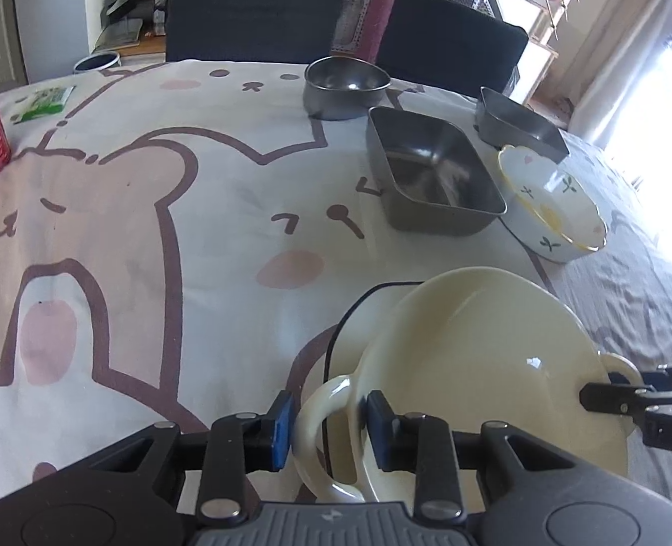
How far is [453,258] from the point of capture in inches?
11.99

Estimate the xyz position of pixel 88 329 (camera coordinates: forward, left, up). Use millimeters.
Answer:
(198, 157, -32)

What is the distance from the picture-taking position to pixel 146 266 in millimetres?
235

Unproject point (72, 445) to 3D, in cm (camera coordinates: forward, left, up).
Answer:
(15.6, 14.9, -9.2)

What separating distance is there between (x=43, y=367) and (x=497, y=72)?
3.818 ft

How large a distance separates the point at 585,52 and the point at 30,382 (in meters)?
3.47

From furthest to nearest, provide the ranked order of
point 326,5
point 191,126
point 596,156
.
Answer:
point 326,5 → point 596,156 → point 191,126

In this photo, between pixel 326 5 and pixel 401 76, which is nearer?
pixel 326 5

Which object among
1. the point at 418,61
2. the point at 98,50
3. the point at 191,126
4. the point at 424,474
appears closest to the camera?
the point at 424,474

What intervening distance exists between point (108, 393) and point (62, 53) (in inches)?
85.23

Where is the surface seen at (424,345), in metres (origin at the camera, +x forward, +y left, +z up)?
(0.192, -0.047, -0.038)

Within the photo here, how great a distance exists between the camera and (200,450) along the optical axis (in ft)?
0.28

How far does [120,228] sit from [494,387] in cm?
28.0

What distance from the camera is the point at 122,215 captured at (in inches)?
10.00

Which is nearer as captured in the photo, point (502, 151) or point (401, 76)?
point (502, 151)

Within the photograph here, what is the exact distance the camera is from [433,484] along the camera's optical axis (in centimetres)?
6.5

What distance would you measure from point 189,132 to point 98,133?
0.329ft

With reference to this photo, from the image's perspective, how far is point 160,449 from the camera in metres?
0.07

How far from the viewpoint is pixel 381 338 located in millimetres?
165

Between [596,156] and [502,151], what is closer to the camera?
[502,151]

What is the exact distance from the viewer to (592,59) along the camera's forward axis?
207.3cm

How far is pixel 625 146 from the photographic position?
2174 millimetres

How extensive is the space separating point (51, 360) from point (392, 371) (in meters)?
0.20
